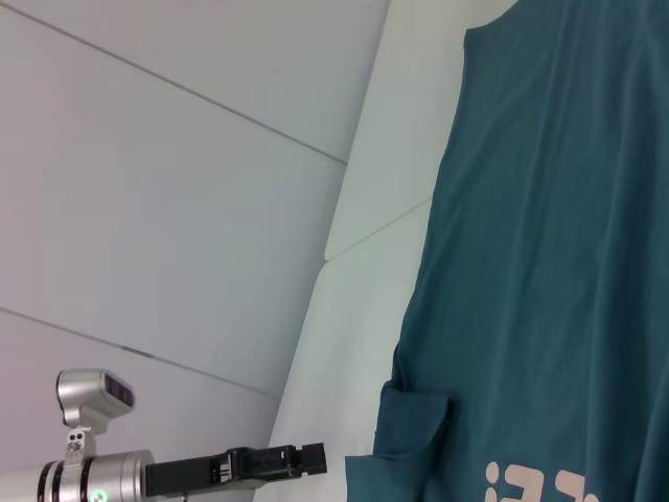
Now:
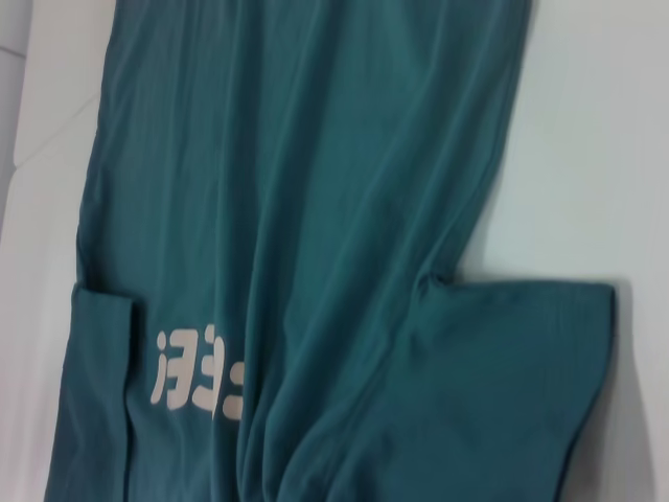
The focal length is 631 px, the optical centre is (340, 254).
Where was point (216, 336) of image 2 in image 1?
[588, 492]
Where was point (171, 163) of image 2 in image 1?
[515, 278]
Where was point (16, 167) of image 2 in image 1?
[326, 261]
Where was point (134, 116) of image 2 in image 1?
[468, 226]
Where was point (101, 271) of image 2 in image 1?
[417, 378]
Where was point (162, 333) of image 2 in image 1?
[494, 464]
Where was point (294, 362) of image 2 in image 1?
out of view
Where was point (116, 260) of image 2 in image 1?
[435, 370]
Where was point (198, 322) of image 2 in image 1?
[545, 463]
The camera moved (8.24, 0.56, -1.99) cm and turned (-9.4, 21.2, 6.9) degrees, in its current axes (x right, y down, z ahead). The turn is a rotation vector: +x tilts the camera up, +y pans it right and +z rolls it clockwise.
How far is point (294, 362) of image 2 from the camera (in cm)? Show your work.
Match in image 1: out of view, so can't triangulate
Estimated depth ≈ 34.0 cm
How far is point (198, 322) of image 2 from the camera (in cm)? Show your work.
Match in image 1: (545, 463)
Lens distortion: small
Without the rotation = (545, 463) rotated by (9.4, -21.2, -6.9) degrees = (317, 335)
Disparity in x = 317 − 198 = 119 px
Pixels from centre = 317 − 340 = -23 px
Depth = (focal length × move right − pixels from centre × move ahead) / disparity = (631 × 8.24 − (-23) × (-1.99)) / 119 = (5199.44 − 45.77) / 119 = 5153.67 / 119 = 43.3 cm
